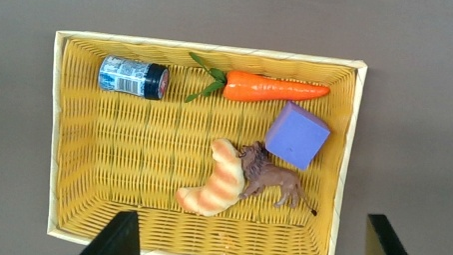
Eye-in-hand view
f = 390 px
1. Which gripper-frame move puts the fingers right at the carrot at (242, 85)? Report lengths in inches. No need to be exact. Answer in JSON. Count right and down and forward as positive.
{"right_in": -1, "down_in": -1, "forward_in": 14}
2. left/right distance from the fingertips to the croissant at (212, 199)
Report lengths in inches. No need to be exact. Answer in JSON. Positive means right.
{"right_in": -3}
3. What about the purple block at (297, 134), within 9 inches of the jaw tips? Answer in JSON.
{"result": false}
